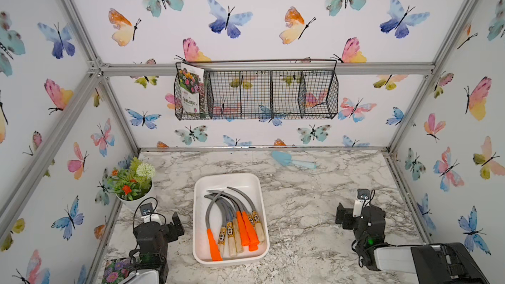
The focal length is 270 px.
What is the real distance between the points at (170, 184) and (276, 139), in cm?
51.7
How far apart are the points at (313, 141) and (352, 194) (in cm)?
31.6
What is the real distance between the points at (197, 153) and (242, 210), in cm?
38.2
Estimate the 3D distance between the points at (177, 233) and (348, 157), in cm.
80.5
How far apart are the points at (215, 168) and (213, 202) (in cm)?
18.7
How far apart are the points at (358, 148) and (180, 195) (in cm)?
82.7
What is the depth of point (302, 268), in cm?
89.2
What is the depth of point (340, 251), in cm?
93.3
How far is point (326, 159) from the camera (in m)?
1.204
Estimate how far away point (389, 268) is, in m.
0.641
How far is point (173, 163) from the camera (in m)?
1.190
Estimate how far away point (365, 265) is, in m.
0.712
